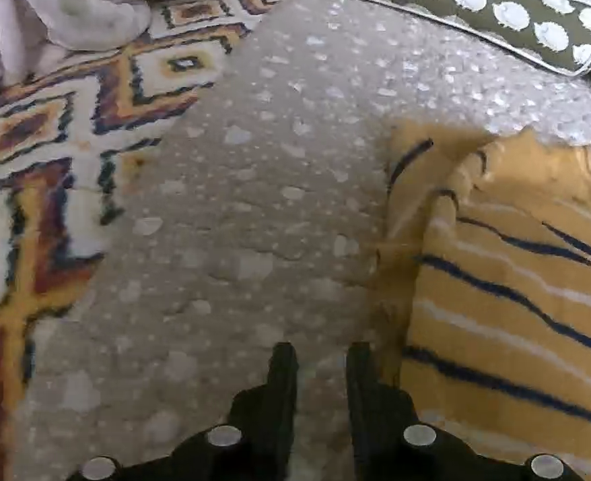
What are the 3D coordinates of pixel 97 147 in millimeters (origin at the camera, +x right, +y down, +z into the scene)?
(-123, -57, 232)

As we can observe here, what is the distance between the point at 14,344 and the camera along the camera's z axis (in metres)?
0.153

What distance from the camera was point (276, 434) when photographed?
0.260 ft

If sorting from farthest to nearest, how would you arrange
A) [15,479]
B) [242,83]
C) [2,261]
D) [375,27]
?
[375,27]
[242,83]
[2,261]
[15,479]

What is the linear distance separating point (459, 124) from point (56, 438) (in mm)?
324

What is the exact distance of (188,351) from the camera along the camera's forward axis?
0.527 feet

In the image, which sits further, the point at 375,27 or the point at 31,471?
the point at 375,27

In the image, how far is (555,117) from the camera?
1.135 feet

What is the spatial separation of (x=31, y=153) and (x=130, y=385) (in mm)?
171

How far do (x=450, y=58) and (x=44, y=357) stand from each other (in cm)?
42.1

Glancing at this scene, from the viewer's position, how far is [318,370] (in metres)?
0.164

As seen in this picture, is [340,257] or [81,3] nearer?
[340,257]

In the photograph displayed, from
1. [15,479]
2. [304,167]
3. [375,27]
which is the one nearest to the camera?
[15,479]

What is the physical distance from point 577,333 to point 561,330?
12mm

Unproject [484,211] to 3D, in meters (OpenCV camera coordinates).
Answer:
(0.097, -0.016, 0.198)

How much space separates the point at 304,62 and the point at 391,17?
18.3cm

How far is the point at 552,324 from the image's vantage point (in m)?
0.151

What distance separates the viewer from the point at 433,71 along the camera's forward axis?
349mm

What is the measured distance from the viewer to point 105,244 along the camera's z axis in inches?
7.48

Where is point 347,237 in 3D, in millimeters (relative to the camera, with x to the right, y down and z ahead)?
(26, -2, 210)

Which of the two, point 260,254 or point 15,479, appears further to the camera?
point 260,254

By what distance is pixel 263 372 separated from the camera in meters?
0.160

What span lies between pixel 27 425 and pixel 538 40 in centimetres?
54.2
